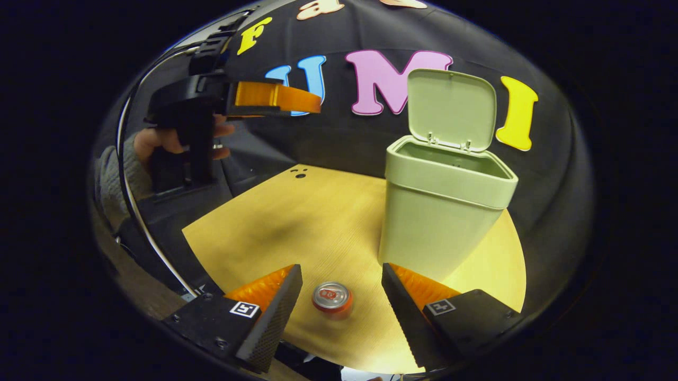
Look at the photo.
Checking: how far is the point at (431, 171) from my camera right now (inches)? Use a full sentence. The camera is separated from the point at (431, 171) by 7.4 in.
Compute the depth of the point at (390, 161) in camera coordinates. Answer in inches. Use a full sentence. The camera sees the point at (390, 161) at a depth of 8.8 in.
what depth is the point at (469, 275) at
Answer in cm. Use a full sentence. Measured from the camera, the point at (469, 275) is 27.3 cm away.
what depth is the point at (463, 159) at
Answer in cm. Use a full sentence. From the viewpoint of this photo, the point at (463, 159) is 28.7 cm away.
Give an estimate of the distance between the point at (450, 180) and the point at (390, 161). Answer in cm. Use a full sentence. The segment joining the point at (450, 180) and the point at (390, 161) has a length of 8.8 cm.
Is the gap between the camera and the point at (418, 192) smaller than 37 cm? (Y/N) Y
